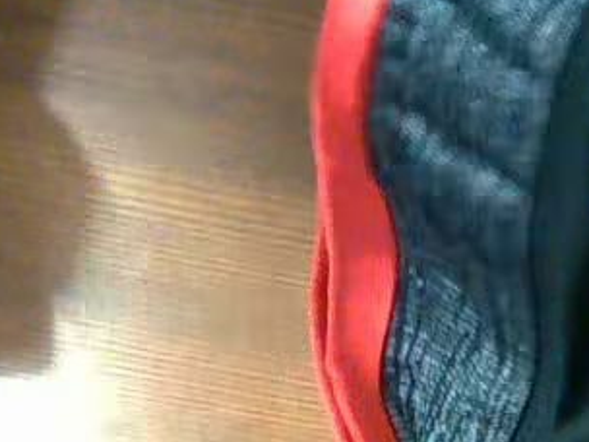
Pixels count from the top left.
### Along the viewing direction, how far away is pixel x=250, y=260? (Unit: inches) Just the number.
6.0

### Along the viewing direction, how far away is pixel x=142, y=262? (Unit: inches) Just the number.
6.2

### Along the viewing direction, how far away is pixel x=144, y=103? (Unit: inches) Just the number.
5.6

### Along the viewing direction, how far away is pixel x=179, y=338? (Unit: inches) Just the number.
6.5

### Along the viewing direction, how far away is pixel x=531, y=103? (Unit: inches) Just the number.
5.1

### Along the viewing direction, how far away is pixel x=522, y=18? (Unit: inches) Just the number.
4.9

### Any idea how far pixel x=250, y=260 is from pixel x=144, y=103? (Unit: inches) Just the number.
1.6

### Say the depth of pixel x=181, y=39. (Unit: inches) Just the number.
5.4

